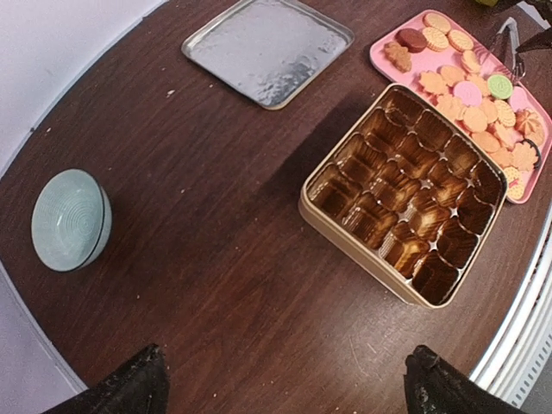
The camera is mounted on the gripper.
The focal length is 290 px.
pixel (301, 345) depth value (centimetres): 28.2
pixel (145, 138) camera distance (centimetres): 32.8
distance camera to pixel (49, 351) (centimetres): 27.4
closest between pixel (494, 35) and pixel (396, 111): pixel (396, 111)
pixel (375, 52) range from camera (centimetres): 34.9
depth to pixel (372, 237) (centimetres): 29.5
